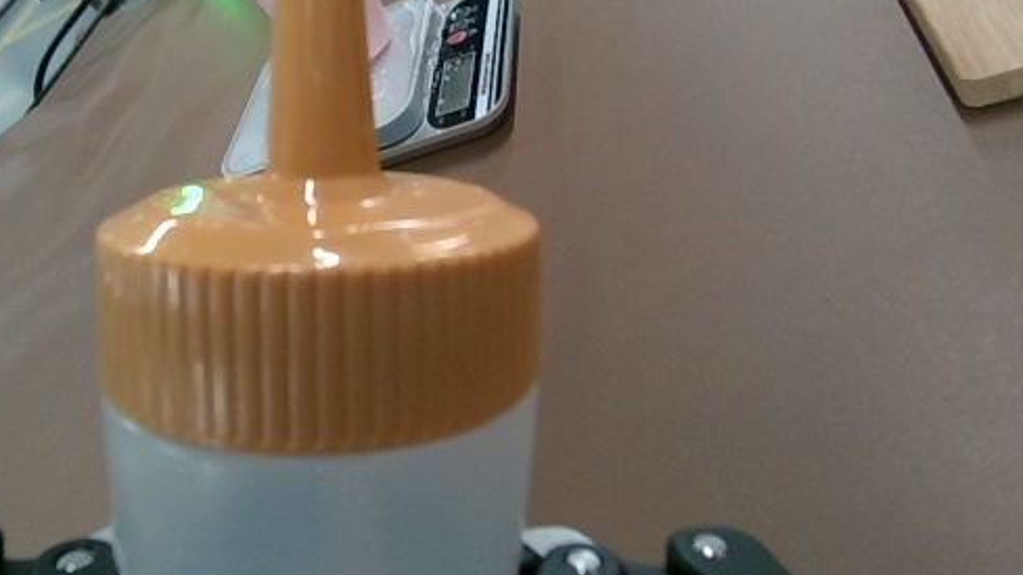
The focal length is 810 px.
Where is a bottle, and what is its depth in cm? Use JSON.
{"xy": [321, 318], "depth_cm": 7.4}
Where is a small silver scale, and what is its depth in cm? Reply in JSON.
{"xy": [442, 78], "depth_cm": 50.2}
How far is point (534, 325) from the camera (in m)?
0.092
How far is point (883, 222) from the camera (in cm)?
31.2
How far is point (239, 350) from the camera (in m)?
0.075
